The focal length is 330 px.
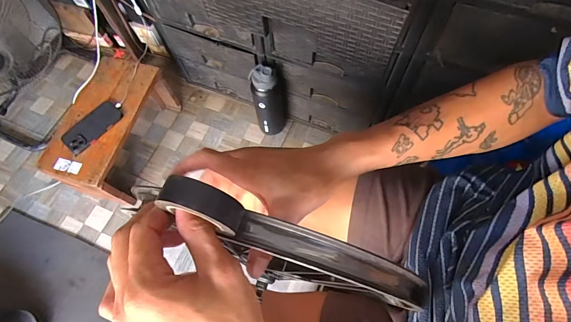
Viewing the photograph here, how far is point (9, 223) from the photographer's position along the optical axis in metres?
0.99

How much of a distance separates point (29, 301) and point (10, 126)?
63.8cm

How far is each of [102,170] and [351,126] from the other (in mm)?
739

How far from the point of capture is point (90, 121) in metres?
0.91

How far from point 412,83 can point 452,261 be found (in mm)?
497

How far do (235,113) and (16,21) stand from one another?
80.3cm

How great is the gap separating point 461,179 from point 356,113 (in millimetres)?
574

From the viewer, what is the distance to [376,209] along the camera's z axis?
463mm

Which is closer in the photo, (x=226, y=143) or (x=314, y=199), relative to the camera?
(x=314, y=199)

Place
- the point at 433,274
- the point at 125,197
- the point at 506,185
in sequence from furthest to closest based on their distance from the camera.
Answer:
1. the point at 125,197
2. the point at 506,185
3. the point at 433,274

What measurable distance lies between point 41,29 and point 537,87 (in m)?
1.46

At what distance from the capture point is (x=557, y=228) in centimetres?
26.0

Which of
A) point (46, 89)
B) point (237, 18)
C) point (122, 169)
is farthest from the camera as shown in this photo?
point (46, 89)

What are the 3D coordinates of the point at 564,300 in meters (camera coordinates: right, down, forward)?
(0.210, 0.105, 0.245)

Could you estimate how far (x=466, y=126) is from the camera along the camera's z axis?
335mm

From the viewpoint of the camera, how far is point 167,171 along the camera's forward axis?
43.33 inches

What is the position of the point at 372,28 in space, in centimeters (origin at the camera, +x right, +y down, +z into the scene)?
(11.0, -16.8, 41.3)

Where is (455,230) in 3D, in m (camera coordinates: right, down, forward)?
(0.209, 0.085, 0.399)

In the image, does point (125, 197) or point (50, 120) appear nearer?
point (125, 197)

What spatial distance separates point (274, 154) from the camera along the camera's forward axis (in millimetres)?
323

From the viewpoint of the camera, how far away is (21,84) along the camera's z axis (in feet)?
3.94

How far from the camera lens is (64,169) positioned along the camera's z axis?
2.838ft

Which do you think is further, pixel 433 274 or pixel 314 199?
pixel 433 274
